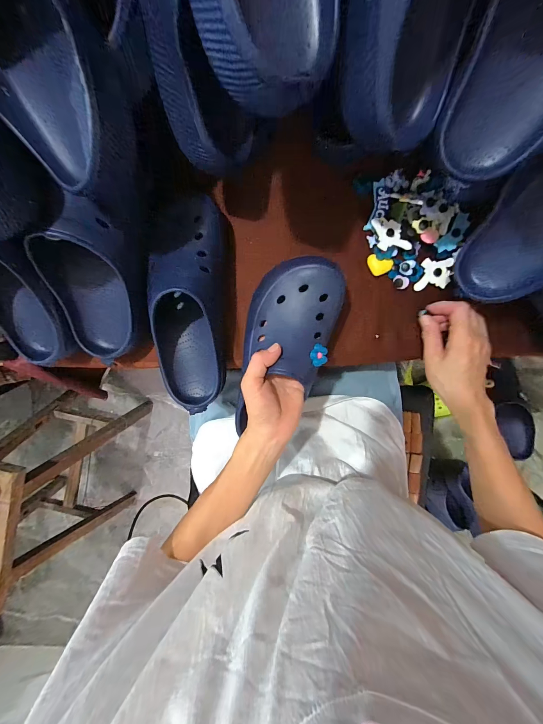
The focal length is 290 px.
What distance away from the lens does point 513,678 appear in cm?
17.9

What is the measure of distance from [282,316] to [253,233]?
0.139m

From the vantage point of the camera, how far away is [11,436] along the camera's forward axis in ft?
2.592

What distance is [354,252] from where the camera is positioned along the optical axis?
39.5cm

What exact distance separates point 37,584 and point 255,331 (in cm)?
172.5

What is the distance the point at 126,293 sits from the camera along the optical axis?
341 millimetres

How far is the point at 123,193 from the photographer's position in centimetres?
31.2

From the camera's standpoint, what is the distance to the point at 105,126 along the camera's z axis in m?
0.275

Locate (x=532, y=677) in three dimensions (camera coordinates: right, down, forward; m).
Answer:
(0.161, 0.194, 0.180)

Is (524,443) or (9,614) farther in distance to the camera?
(9,614)

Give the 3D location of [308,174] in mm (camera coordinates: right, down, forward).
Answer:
(48, -244, 379)

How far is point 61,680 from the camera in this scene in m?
0.198

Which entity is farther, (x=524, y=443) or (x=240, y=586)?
(x=524, y=443)

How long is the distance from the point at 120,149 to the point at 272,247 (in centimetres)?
19.6

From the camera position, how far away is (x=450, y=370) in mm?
342

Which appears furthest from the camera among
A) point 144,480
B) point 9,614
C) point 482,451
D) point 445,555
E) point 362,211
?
point 9,614

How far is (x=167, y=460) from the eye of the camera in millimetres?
1131

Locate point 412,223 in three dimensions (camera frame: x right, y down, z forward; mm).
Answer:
(181, -177, 375)

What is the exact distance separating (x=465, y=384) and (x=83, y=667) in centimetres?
42.5

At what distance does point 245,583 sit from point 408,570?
0.138 metres

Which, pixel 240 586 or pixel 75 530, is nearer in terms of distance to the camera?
pixel 240 586

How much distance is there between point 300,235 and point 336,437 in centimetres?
31.1

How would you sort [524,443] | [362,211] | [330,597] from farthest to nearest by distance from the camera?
[524,443] → [362,211] → [330,597]
